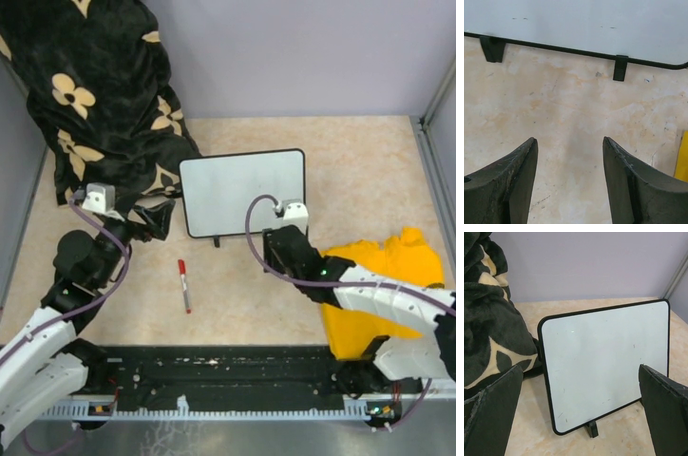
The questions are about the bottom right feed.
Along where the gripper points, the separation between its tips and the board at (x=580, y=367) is 0.113 meters.
